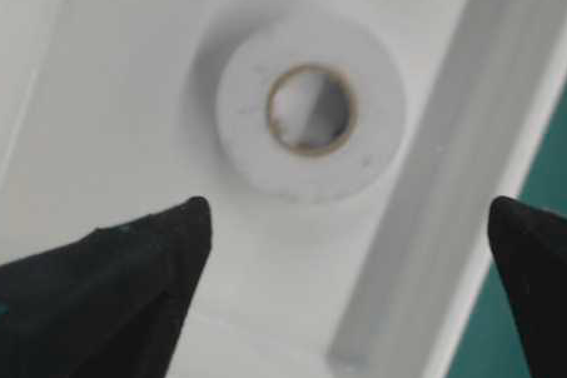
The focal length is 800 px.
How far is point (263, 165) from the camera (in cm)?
31.7
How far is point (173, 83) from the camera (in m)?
0.333
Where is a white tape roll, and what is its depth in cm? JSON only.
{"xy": [312, 97], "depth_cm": 33.0}
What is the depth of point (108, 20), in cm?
32.8
